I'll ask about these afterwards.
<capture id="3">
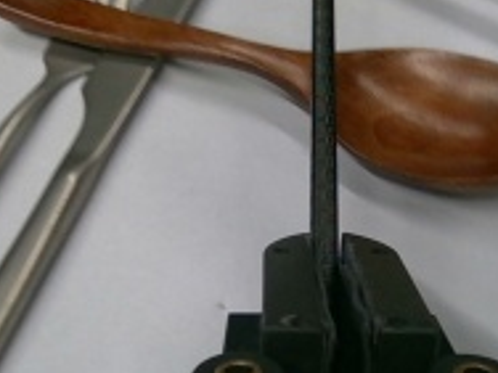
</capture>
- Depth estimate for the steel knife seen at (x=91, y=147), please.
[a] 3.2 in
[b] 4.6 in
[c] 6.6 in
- [c]
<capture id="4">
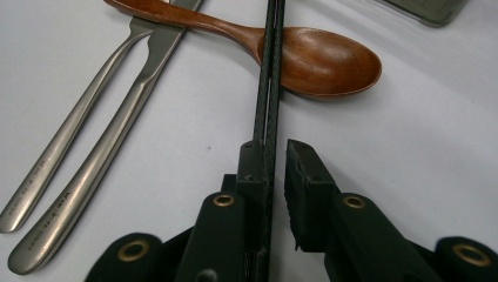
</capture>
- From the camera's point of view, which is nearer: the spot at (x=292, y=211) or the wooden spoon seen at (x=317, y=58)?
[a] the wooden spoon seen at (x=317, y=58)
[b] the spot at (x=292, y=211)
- [b]
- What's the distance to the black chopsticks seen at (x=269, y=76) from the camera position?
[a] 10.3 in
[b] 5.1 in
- [b]
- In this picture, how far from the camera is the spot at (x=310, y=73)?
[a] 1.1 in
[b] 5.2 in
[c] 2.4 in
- [b]
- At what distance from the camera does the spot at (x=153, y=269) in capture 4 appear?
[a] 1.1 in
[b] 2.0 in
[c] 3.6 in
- [b]
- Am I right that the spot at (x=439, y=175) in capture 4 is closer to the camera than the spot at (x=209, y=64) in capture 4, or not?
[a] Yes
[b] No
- [a]
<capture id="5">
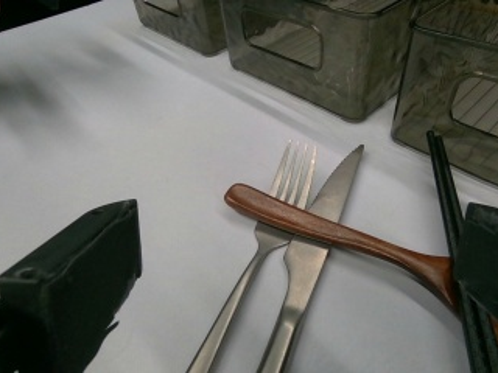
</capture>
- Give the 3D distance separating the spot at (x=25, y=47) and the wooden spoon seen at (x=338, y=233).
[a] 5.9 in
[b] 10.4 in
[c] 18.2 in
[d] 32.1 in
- [c]
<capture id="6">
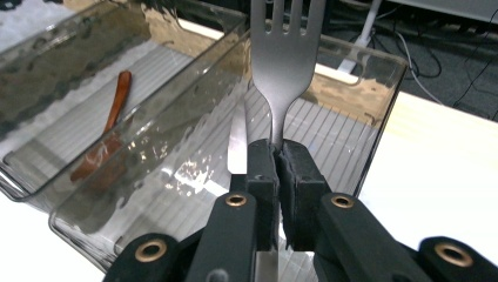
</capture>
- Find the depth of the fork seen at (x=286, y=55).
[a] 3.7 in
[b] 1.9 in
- [a]
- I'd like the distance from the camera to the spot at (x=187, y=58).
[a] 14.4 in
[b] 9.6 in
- [a]
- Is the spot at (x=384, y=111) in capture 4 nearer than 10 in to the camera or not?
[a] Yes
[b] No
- [a]
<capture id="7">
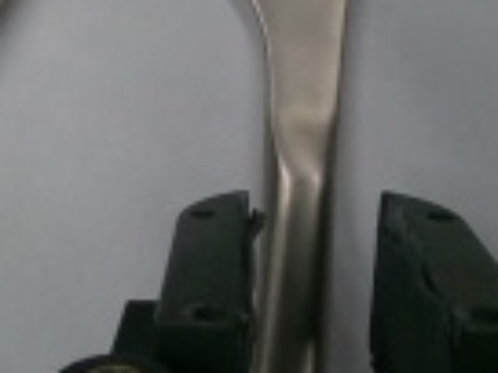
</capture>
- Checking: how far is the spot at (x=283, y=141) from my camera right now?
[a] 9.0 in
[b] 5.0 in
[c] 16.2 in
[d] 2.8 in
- [b]
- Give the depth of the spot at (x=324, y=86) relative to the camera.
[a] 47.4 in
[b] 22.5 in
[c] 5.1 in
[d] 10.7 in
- [c]
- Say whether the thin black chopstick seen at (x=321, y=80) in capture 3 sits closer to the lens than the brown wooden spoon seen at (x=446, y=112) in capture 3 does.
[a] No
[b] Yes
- [b]
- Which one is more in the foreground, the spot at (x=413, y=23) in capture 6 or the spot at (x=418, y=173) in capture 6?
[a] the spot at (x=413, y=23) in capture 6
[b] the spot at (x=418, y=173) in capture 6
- [b]
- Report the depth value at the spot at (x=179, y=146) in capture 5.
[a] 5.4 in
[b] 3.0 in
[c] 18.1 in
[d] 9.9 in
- [d]
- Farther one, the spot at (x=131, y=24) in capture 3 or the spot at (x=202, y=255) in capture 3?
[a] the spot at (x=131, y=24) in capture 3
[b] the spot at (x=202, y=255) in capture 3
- [a]
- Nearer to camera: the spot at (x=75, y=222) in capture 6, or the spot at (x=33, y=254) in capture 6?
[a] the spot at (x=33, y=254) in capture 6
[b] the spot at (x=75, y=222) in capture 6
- [b]
